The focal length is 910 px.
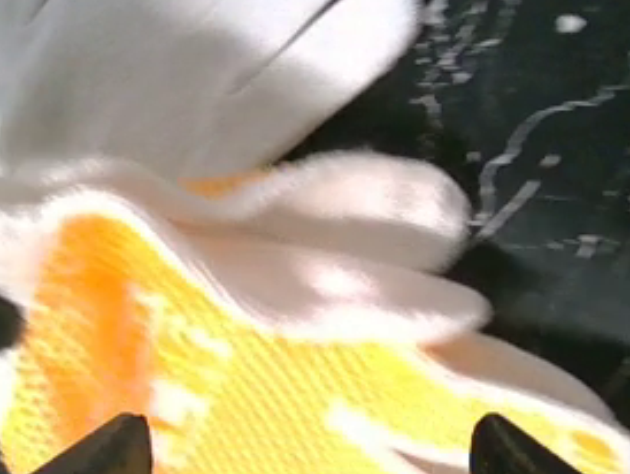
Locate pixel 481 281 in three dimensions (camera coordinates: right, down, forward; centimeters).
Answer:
(4.3, 1.2, 23.5)

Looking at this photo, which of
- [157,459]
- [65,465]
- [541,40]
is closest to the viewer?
[65,465]

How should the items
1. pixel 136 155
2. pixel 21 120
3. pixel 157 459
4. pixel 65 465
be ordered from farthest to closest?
pixel 21 120, pixel 136 155, pixel 157 459, pixel 65 465

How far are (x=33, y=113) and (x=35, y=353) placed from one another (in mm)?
108

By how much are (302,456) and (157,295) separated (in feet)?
0.19

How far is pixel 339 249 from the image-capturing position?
0.23 metres

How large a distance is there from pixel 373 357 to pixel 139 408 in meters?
0.07

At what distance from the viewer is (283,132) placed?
260 mm

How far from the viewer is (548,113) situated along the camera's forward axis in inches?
8.98

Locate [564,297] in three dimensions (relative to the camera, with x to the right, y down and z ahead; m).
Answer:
(0.062, 0.015, 0.224)

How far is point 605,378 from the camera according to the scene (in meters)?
0.22

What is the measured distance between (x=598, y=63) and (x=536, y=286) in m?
0.06

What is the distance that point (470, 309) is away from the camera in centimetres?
22.1

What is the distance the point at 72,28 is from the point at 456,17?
13.2 cm

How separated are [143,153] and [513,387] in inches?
5.52

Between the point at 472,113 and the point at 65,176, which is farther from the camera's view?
the point at 472,113

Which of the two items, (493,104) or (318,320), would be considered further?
(493,104)

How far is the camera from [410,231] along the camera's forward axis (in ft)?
0.76

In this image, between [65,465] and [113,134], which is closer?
[65,465]

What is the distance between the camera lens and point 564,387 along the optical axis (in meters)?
0.21

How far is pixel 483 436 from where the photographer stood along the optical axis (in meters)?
0.14

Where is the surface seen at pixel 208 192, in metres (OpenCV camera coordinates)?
(-0.027, -0.011, 0.228)

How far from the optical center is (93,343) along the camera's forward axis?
23.3 cm
